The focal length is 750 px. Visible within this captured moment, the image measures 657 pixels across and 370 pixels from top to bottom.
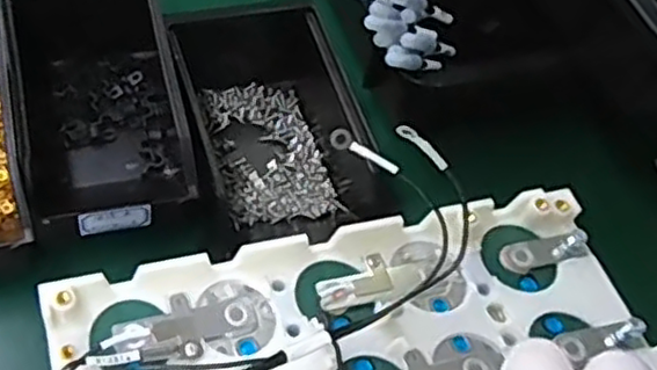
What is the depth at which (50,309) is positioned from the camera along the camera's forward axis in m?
0.272

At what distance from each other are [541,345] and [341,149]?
0.286m

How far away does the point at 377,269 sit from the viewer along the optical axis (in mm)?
322

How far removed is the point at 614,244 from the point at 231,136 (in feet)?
0.923

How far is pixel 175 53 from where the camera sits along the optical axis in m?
0.461

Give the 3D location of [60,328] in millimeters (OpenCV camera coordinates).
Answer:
(-104, 56, 279)

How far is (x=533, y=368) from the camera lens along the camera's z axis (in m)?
0.250

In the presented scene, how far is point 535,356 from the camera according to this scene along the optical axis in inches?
10.04

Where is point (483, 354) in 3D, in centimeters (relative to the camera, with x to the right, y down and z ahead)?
(5.9, 6.7, 31.8)

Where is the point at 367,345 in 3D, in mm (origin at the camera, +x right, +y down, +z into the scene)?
(14, 63, 306)

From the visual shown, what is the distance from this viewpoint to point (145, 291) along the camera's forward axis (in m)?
0.296

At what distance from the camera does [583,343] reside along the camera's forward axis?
0.325 m

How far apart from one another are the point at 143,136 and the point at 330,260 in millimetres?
234

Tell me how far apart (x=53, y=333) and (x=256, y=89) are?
303 mm

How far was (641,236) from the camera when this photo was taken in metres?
0.569

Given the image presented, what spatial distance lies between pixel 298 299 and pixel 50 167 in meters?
0.245

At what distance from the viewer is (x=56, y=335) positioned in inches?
10.93
